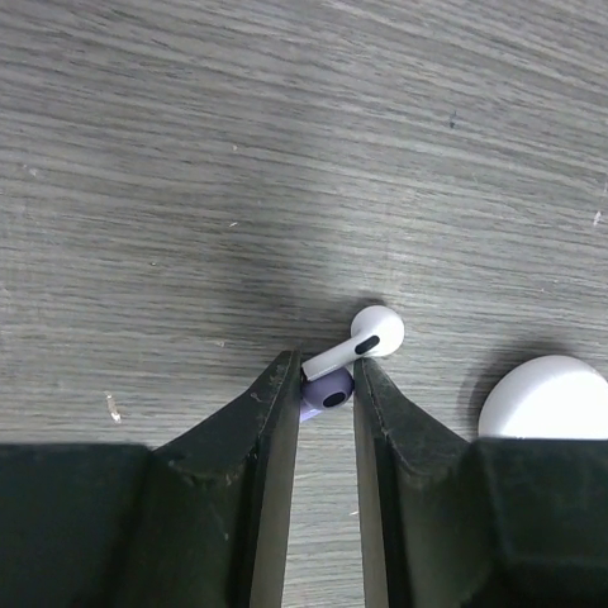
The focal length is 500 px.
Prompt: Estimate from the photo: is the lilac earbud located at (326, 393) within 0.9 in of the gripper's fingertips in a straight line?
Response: Yes.

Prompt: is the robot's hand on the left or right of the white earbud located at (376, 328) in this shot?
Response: Left.

